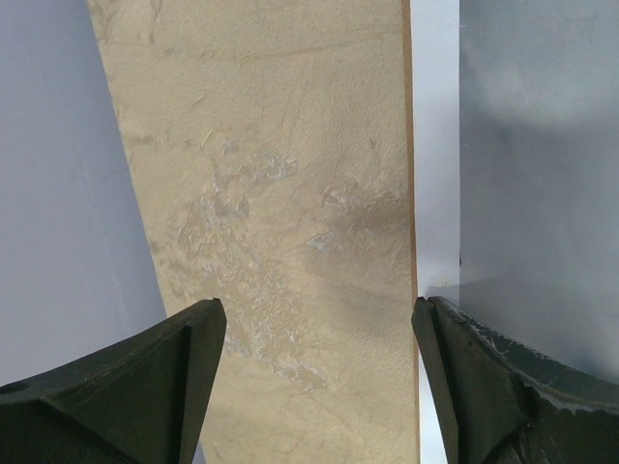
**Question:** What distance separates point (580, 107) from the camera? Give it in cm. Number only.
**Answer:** 10.8

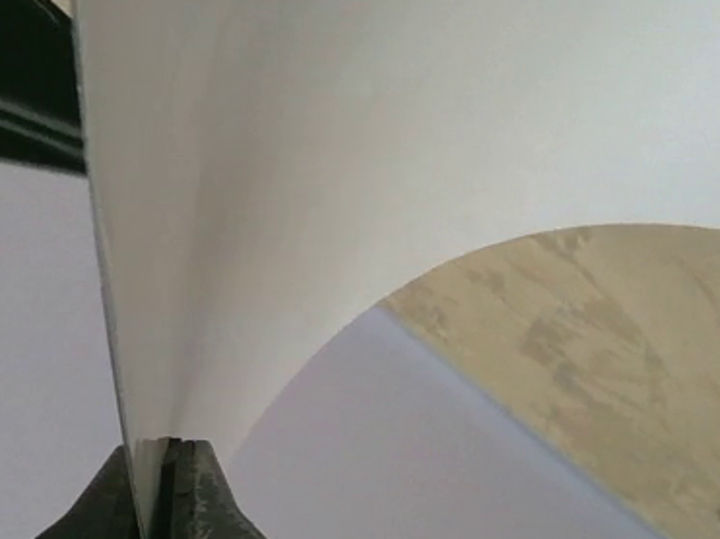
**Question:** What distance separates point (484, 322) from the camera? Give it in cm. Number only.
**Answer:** 62.9

